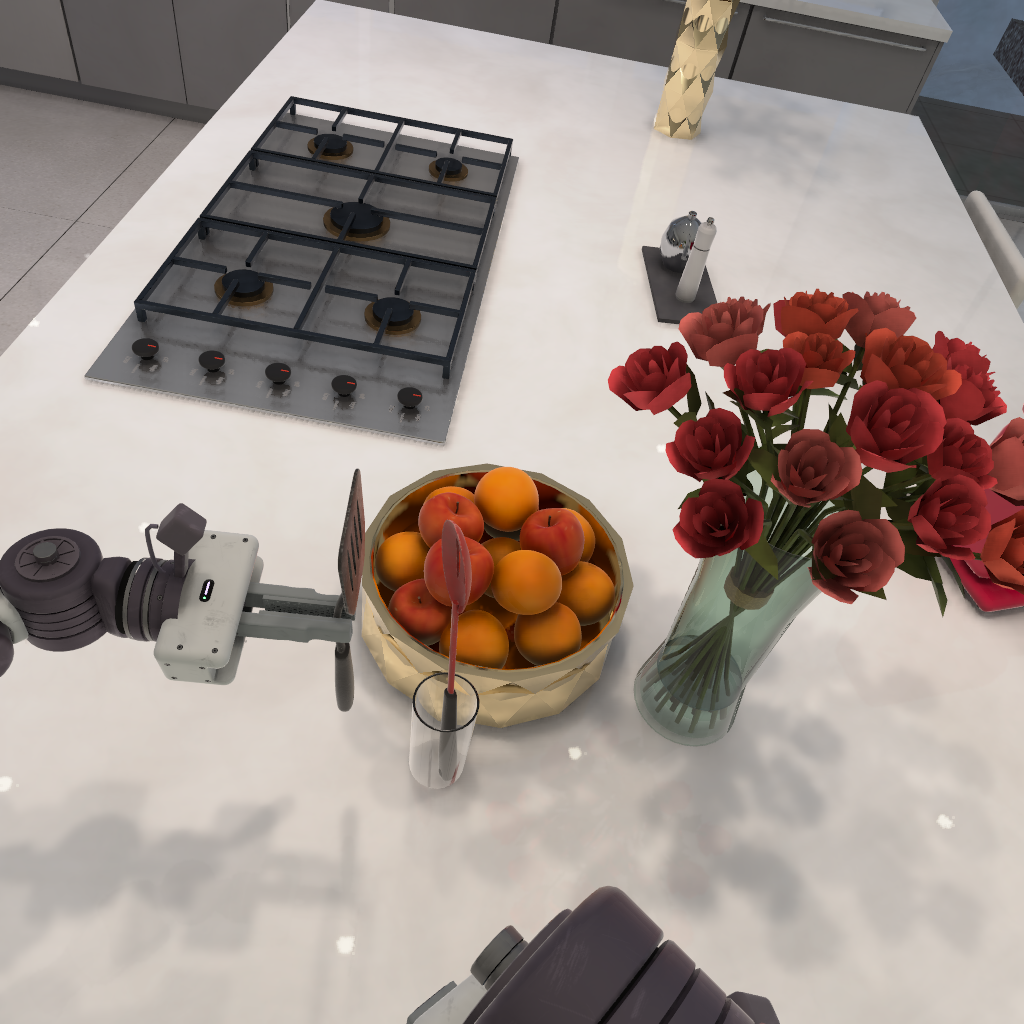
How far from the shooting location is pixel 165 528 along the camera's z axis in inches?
22.89

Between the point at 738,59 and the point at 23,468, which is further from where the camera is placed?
the point at 738,59

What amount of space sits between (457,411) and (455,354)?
0.451ft

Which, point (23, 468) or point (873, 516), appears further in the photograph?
point (23, 468)

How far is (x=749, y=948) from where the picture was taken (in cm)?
86.8

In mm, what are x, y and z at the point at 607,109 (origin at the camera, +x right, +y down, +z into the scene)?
(254, -1072, 2243)

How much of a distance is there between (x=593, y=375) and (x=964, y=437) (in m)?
0.863

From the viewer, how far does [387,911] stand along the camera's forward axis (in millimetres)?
844

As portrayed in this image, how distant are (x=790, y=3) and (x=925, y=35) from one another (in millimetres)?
519

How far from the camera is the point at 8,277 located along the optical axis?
112.91 inches

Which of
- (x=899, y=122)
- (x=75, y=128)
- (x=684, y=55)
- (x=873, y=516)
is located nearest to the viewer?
(x=873, y=516)

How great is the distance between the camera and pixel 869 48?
10.476ft

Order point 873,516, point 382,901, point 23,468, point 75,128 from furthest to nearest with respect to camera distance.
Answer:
point 75,128
point 23,468
point 382,901
point 873,516

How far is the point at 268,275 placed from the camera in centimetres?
145.3

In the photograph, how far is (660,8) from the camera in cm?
318.0

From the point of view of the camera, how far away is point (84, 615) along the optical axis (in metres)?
0.625

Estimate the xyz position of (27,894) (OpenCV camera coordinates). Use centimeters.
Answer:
(-46.6, 36.8, 81.0)

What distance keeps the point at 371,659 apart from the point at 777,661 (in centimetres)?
53.0

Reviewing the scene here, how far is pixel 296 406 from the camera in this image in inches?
51.28

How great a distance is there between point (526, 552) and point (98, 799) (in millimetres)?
520

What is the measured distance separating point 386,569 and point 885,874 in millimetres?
663

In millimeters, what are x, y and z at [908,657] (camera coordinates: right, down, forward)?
(541, 199, 1149)

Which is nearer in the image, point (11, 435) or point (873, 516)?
point (873, 516)
